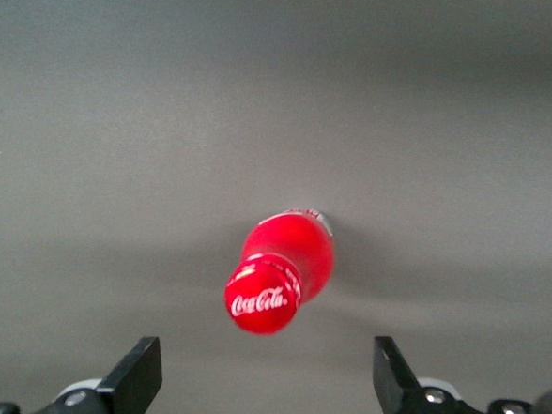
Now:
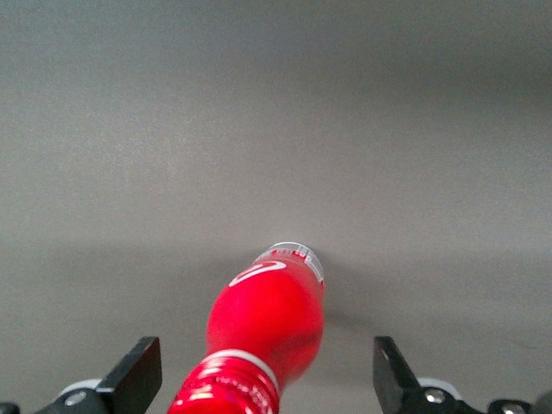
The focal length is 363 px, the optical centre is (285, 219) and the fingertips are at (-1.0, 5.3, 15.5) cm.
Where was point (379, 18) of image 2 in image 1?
[385, 11]
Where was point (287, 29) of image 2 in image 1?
[301, 21]
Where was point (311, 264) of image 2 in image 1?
[322, 221]
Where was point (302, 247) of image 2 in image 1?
[314, 210]
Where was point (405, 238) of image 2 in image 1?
[406, 205]
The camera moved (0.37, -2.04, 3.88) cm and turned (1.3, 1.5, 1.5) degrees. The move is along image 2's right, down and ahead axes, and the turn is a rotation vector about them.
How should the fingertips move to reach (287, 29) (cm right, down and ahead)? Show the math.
In image 1: (301, 21)
Lens distortion: small
With the camera's turn undone = (301, 21) rotated by (-1.3, -1.5, -1.5) degrees = (286, 31)
Disparity in y = 31 - 29 = 2 px, too small to triangulate
Estimated depth ≈ 25.8 cm
Right of the camera = (x - centre x) * depth / focal length = (287 - 285) * 25.8 / 363 = 0.1 cm
Down from the camera = (y - centre y) * depth / focal length = (29 - 219) * 25.8 / 363 = -13.5 cm
From the fingertips = (right, down, depth) - fingertips = (0.1, -13.5, 25.8) - (-1.0, 5.3, 15.5) = (1.1, -18.8, 10.3) cm
Is that point where the fingertips would close? no
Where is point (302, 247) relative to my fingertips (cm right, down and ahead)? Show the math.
In image 1: (314, 210)
Lens distortion: small
With the camera's turn undone = (314, 210) rotated by (-1.3, -1.5, -1.5) degrees = (304, 218)
Disparity in y = 218 - 247 = -29 px
Pixels from centre = 218 - 219 = -1 px
Depth = (focal length * move down - pixels from centre * move ahead) / disparity = (363 * (-2.04) - (-1) * 3.88) / (-29) = (-740.52 - (-3.88)) / (-29) = -736.64 / (-29) = 25.4 cm
Right of the camera = (x - centre x) * depth / focal length = (302 - 285) * 25.4 / 363 = 1.2 cm
Down from the camera = (y - centre y) * depth / focal length = (247 - 219) * 25.4 / 363 = 2.0 cm
From the fingertips = (right, down, depth) - fingertips = (1.2, 2.0, 25.4) - (-1.0, 5.3, 15.5) = (2.2, -3.3, 9.9) cm
Is that point where the fingertips would close? no
